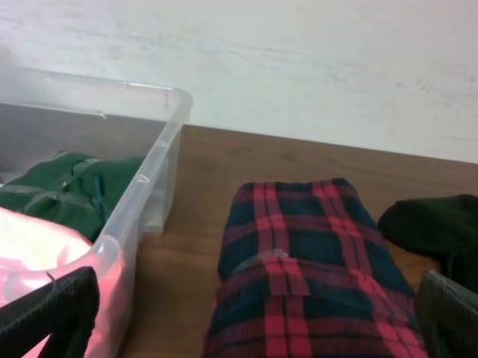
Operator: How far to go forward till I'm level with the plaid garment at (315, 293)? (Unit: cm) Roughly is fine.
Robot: Around 10 centimetres
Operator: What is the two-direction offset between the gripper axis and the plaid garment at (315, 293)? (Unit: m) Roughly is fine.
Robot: Right by 0.04 metres, down by 0.10 metres
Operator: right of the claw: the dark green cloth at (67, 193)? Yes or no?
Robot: No
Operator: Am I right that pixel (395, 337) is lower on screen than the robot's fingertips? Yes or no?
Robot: Yes
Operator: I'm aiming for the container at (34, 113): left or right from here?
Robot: Left
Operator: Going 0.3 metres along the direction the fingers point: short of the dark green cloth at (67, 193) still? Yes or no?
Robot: No
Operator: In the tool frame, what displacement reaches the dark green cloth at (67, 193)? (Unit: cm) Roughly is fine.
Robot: Left by 17 centimetres, down by 6 centimetres, forward by 18 centimetres
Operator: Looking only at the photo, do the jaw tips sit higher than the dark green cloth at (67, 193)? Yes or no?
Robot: No
